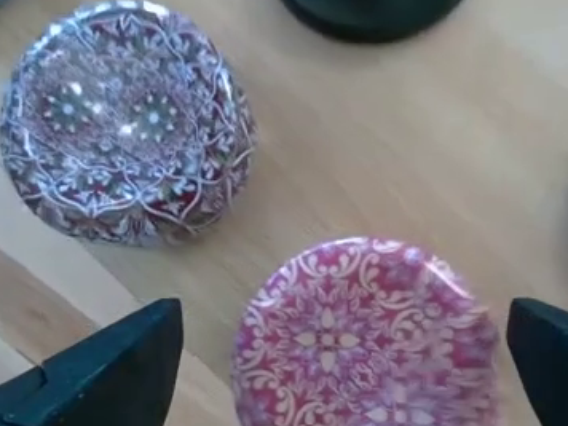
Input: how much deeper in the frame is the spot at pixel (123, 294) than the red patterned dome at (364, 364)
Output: 20.4 centimetres
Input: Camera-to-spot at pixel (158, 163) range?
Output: 12.4 centimetres
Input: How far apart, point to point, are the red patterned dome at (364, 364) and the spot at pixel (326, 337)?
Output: 1.0 centimetres
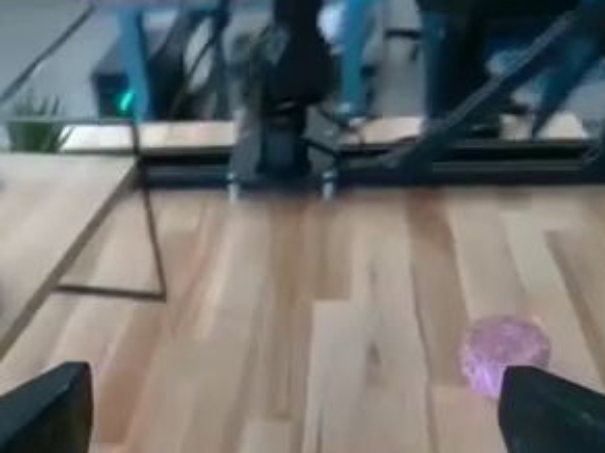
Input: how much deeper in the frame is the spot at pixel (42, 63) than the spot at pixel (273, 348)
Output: 291.3 centimetres
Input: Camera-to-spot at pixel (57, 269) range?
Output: 43.1 centimetres
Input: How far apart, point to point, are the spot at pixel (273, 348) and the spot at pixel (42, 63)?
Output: 334.4 centimetres
